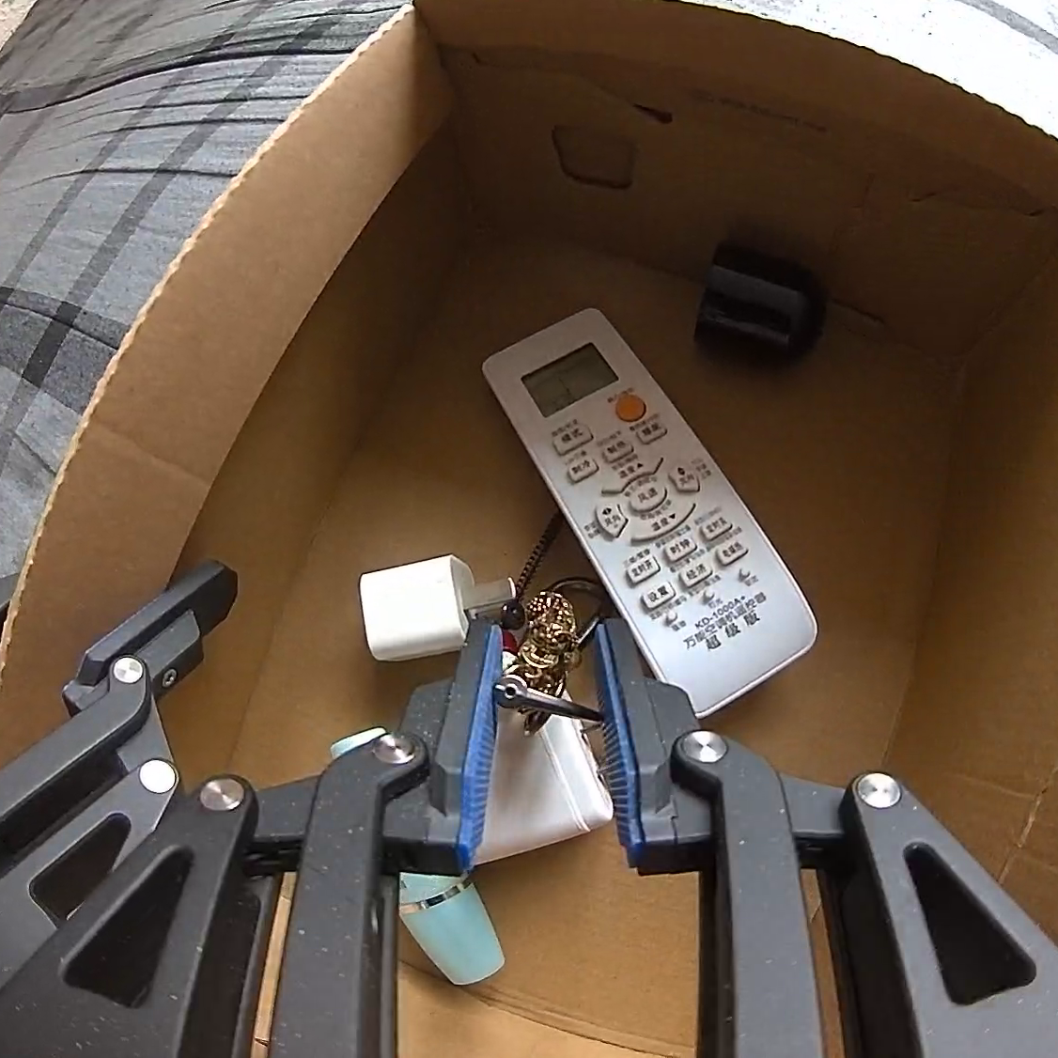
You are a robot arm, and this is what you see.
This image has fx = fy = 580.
Identify the one closer to the camera: the grey plaid bedspread located at <144, 80> or the cardboard box located at <958, 474>.
A) the grey plaid bedspread
B) the cardboard box
=> B)
How much is the width of the white remote located at <718, 614>?
A) 0.046 m
B) 0.027 m
=> A)
Measure the white remote located at <718, 614> to the grey plaid bedspread located at <144, 80>, straight line.
A) 0.618 m
B) 0.340 m
=> A)
